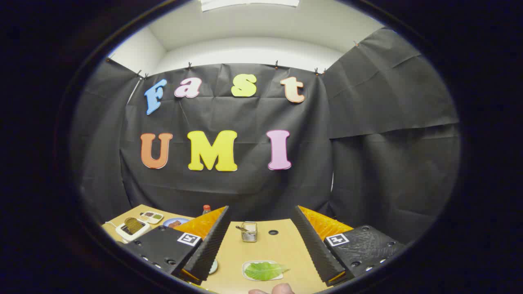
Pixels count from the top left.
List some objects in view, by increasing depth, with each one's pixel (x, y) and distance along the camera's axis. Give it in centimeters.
- yellow letter M: [222, 148], 86.1 cm
- purple letter I: [278, 138], 90.2 cm

